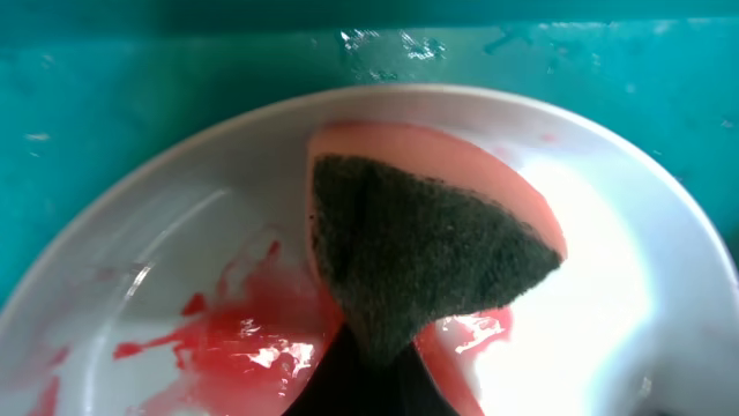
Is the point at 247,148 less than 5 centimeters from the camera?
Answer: No
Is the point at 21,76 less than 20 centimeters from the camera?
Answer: Yes
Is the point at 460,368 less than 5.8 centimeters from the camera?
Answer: No
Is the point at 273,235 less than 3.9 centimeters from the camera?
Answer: No
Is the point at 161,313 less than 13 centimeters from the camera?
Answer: Yes
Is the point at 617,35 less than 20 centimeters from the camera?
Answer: Yes
